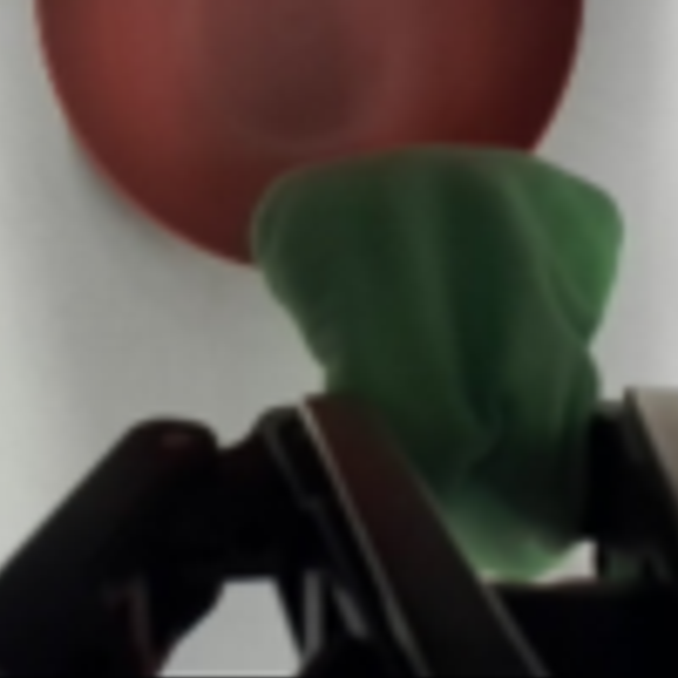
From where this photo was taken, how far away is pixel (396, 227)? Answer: 13.7 cm, roughly.
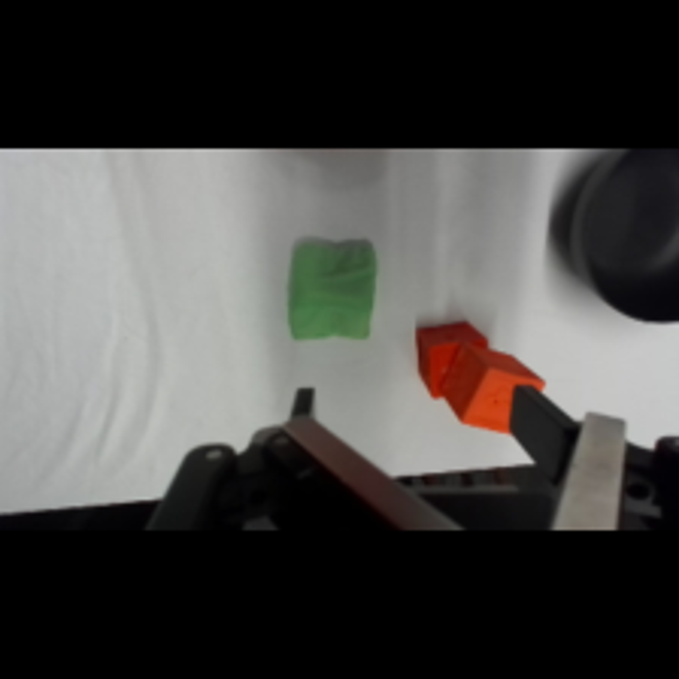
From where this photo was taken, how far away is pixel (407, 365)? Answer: 41.2 cm, roughly.
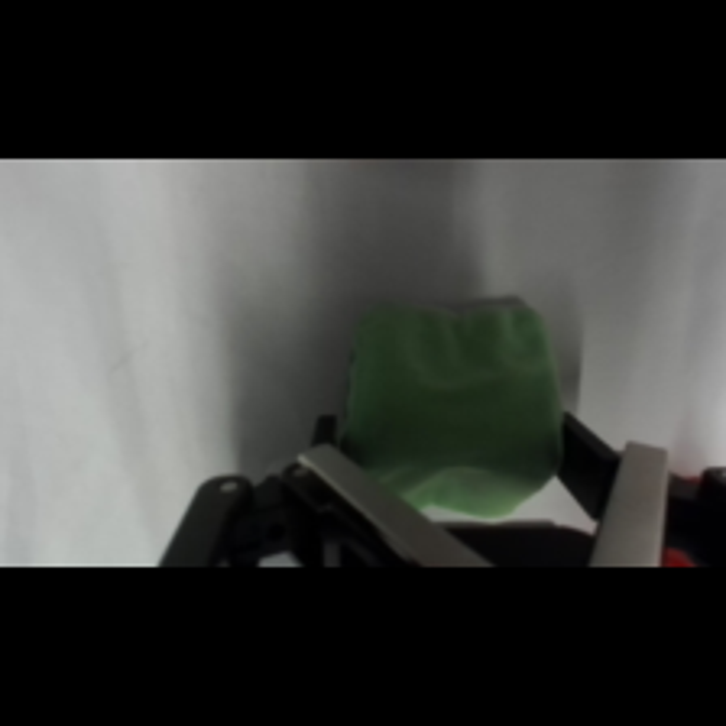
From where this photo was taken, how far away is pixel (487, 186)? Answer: 15.8 cm, roughly.
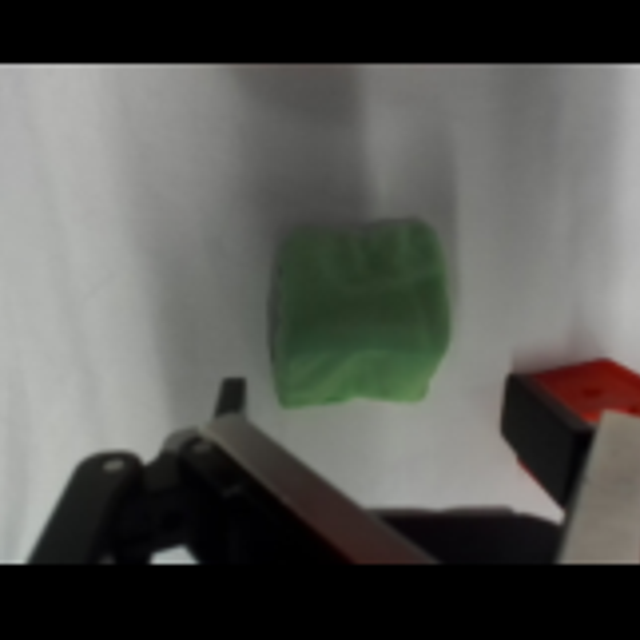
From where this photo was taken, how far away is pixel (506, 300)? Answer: 27.1 cm, roughly.
